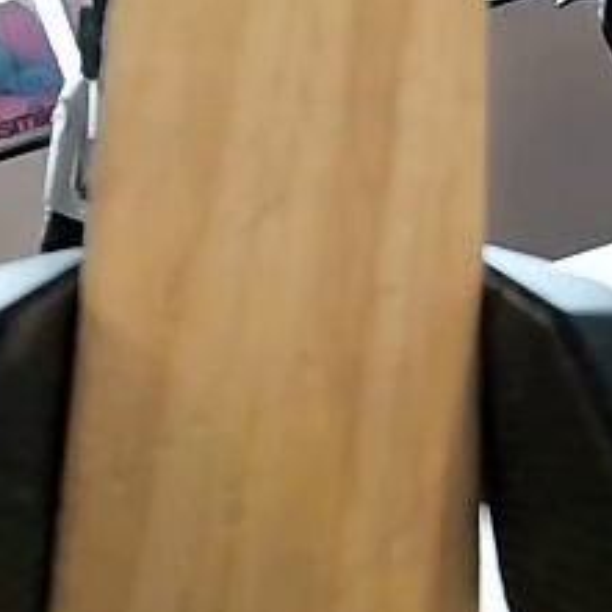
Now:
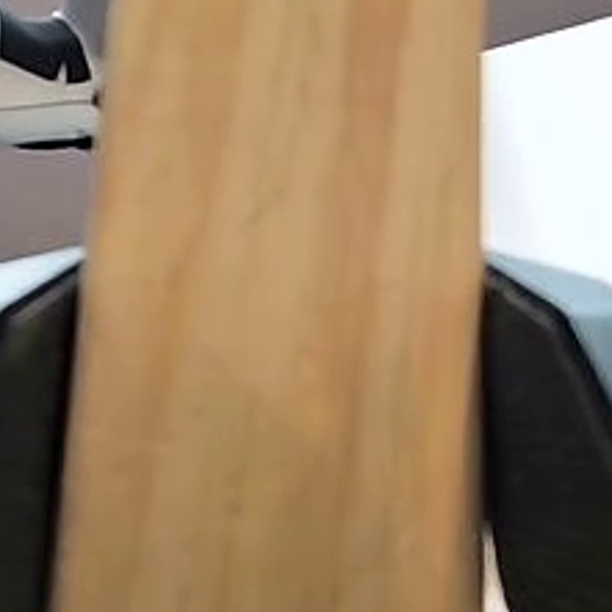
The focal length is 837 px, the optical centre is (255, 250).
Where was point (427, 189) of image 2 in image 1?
moved
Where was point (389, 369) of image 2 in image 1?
moved
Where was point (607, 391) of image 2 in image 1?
on the gripper
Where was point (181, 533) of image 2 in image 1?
moved
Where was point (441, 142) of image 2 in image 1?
moved
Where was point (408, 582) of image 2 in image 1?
moved
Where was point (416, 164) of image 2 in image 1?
moved
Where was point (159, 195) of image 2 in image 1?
moved
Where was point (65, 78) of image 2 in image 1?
out of view
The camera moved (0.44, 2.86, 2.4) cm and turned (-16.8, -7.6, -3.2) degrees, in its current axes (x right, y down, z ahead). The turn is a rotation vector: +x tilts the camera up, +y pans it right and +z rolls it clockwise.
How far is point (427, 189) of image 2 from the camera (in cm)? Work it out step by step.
Same point in image 1: it moved, so can't triangulate
Depth by eye ≈ 8.6 cm
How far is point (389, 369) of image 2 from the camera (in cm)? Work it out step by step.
Same point in image 1: it moved, so can't triangulate
Depth by eye ≈ 8.2 cm
